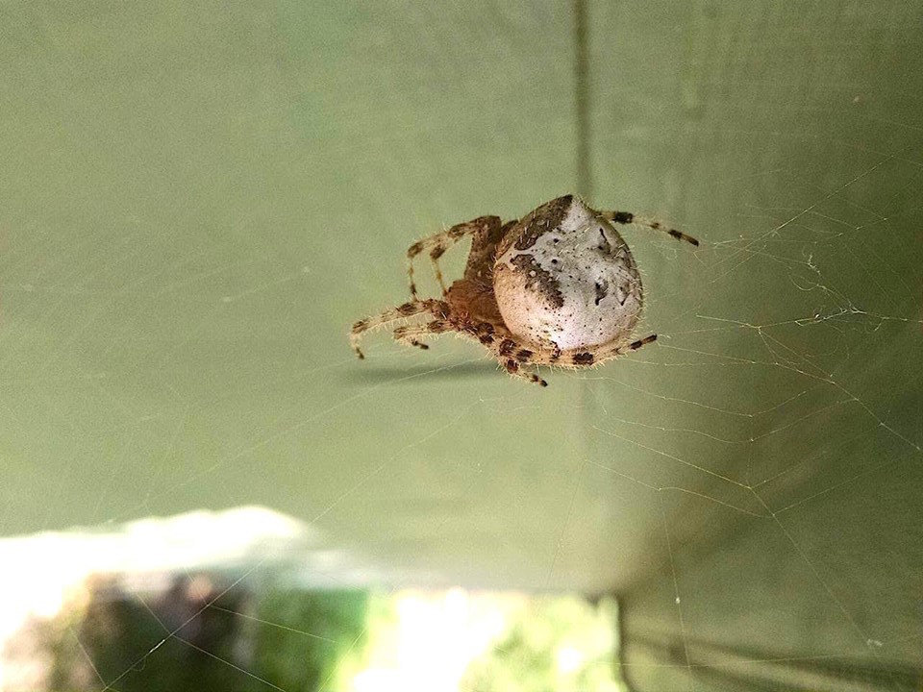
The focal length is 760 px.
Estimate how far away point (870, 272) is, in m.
0.076
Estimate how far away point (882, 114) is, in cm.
8.2
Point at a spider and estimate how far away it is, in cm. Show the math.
Location: (532, 290)
Edge pixels: (353, 325), (696, 244)
Size in pixels = sqrt((696 - 353)^2 + (325 - 244)^2) = 352 px
Real size: about 2.9 cm
Distance = focal length * real size / size in pixels = 760 * 2.9 / 352 = 6.3 cm
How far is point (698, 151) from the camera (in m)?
0.091
